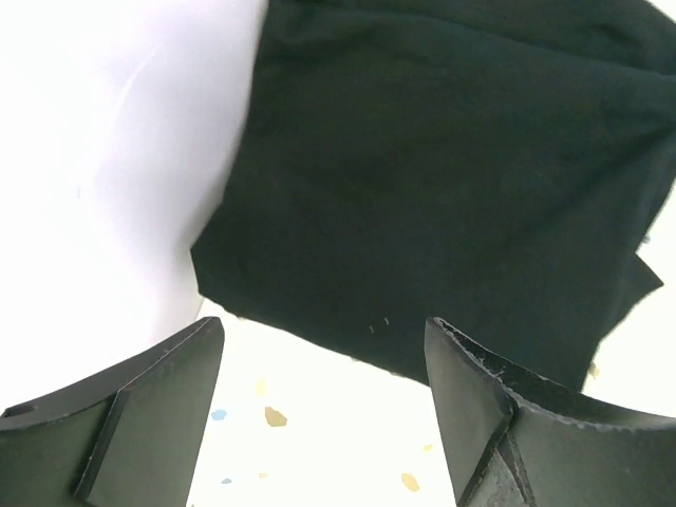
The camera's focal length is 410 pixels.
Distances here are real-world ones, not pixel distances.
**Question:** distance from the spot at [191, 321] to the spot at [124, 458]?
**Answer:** About 0.246 m.

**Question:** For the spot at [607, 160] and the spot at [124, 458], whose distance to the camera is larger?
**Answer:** It would be the spot at [607, 160].

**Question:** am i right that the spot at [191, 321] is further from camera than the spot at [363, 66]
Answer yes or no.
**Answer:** Yes.

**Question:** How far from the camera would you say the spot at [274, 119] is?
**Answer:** I'd estimate 0.278 m.

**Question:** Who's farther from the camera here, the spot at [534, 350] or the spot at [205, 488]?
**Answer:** The spot at [205, 488] is further.

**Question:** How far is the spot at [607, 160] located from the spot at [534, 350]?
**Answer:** The distance is about 0.128 m.

